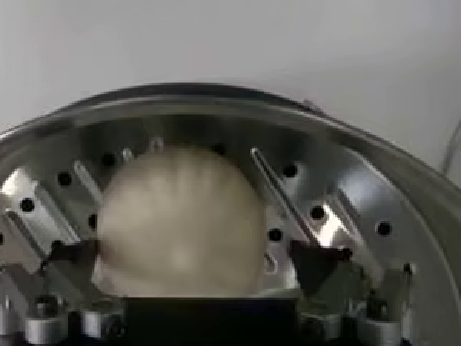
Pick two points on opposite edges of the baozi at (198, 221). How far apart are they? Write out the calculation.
Actual size ≈ 7.3 cm
Edges: (97, 221), (266, 221)
Size in pixels = 266 - 97 = 169 px
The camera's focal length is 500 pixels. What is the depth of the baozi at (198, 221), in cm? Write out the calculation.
Depth = focal length * actual size / size in pixels = 500 * 7.3 / 169 = 21.6 cm
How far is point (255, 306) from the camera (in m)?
0.163
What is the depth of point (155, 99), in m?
0.171
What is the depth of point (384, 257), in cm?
24.5
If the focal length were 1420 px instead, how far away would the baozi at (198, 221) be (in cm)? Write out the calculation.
Depth = focal length * actual size / size in pixels = 1420 * 7.3 / 169 = 61.3 cm
